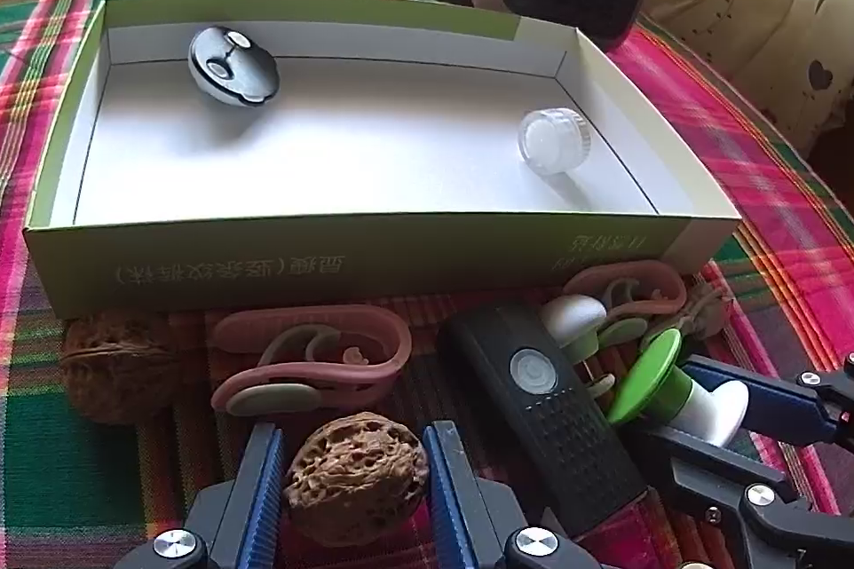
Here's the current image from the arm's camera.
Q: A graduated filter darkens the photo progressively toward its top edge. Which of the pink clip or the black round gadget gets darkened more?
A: the black round gadget
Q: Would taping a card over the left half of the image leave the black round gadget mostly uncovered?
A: no
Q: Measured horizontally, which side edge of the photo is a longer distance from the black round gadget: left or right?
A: right
